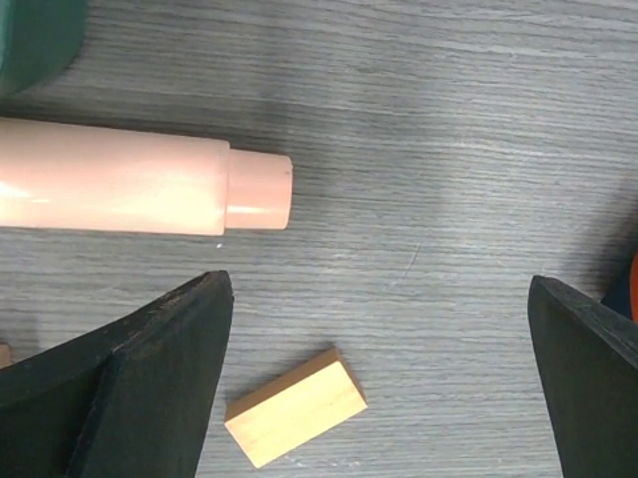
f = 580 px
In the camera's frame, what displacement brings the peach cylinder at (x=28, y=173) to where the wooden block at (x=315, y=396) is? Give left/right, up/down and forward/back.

right by 7.5 cm, then down by 8.1 cm, then forward by 5.7 cm

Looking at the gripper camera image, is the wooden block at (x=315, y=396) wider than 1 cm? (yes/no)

yes

